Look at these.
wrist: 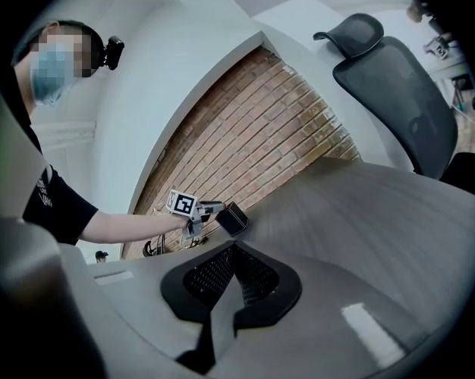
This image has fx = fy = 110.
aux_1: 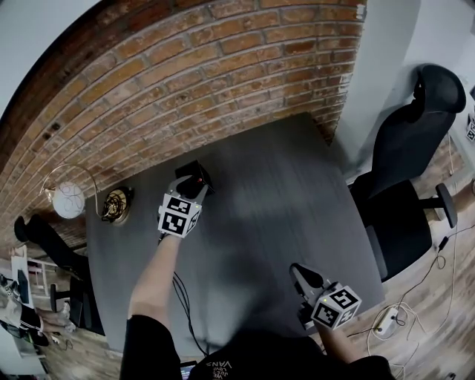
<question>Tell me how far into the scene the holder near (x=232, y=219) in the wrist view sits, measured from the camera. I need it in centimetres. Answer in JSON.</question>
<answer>{"value_cm": 46.4}</answer>
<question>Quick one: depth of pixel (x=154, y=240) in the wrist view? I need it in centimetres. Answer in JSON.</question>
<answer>{"value_cm": 112.4}</answer>
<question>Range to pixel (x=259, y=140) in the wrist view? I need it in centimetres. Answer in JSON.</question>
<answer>{"value_cm": 54.8}</answer>
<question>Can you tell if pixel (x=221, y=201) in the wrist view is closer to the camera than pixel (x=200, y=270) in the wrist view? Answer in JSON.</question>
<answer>{"value": false}</answer>
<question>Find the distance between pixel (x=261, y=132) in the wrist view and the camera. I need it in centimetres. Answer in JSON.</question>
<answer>{"value_cm": 53.3}</answer>
